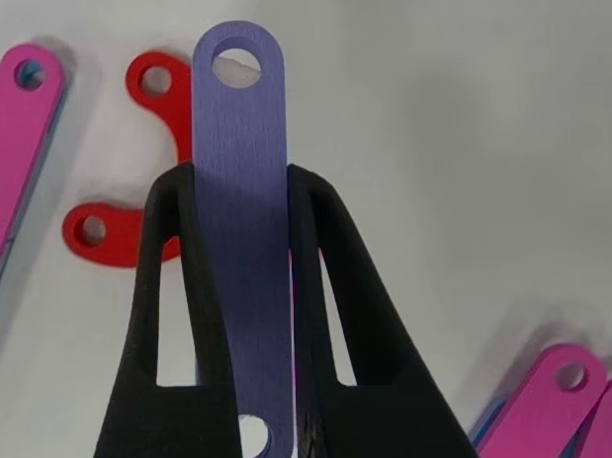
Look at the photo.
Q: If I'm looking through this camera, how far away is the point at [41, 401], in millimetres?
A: 206 millimetres
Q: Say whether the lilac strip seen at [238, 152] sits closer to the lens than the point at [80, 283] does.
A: Yep
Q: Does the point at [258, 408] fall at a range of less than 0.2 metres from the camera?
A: Yep
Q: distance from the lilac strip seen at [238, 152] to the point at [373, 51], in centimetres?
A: 9.4 centimetres
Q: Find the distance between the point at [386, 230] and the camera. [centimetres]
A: 20.8 centimetres
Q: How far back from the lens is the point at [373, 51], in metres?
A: 0.200 metres
